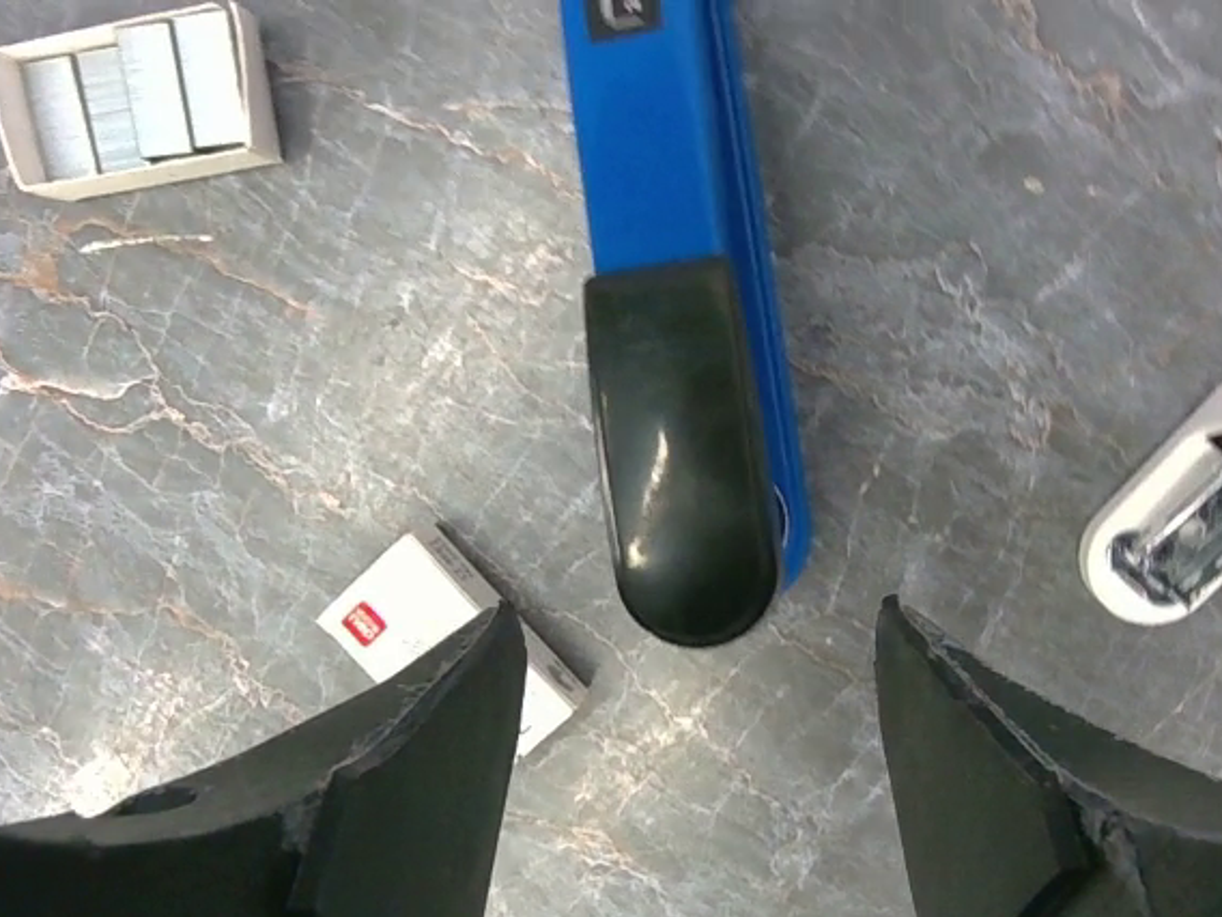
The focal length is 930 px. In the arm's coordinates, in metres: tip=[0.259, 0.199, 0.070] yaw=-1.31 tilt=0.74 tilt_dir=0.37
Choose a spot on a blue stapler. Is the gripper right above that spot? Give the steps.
Blue stapler: pixel (702, 474)
Where the gripper would land: (699, 620)
Error right in the picture ≈ 0.001 m
Error up in the picture ≈ 0.024 m
Picture right, in the arm's axes = (cos(yaw), sin(yaw)) = (cos(-1.31), sin(-1.31)) = (0.258, -0.966)
Picture up, in the arm's axes = (-sin(yaw), cos(yaw)) = (0.966, 0.258)
Move = error right · picture right + error up · picture up = 0.001 · (0.258, -0.966) + 0.024 · (0.966, 0.258) = (0.023, 0.005) m
Target = tip + move = (0.259, 0.199) + (0.023, 0.005) = (0.282, 0.204) m
Distance to move = √(0.023² + 0.005²) = 0.024 m
Lined up (within 0.02 m)? 0.024 ≥ 0.02, so no
